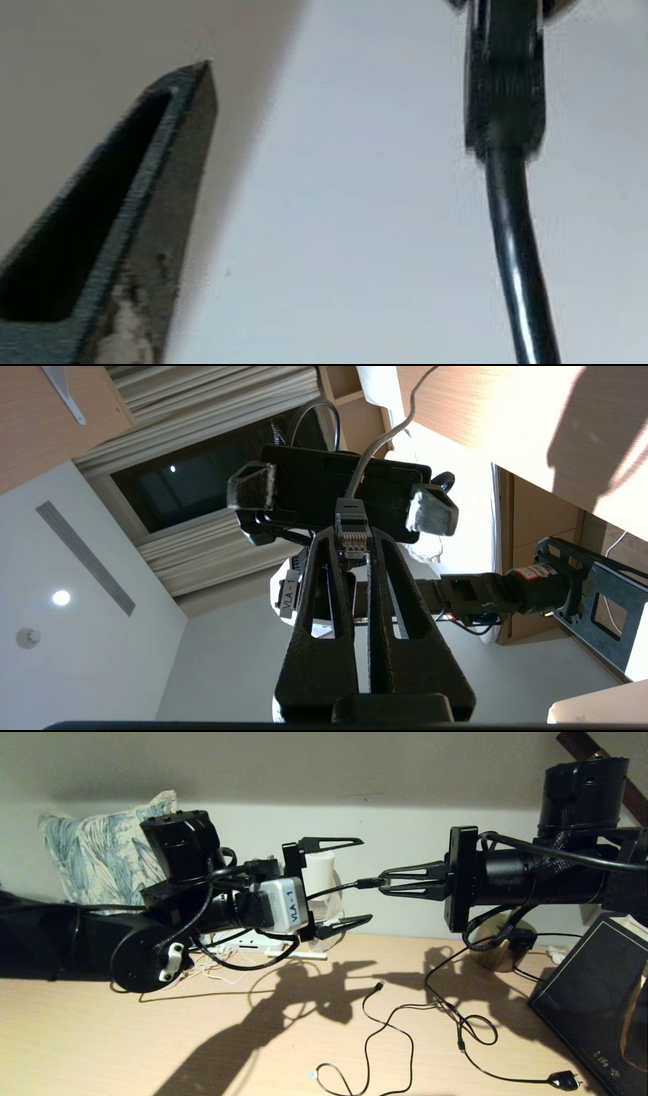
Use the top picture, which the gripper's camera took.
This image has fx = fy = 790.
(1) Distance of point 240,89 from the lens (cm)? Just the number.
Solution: 45.6
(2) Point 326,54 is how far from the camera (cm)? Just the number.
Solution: 48.1
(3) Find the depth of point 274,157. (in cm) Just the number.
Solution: 44.7
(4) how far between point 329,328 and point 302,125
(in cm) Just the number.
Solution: 11.8
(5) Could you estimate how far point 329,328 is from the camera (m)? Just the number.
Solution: 0.420
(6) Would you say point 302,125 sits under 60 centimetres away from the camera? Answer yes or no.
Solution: Yes
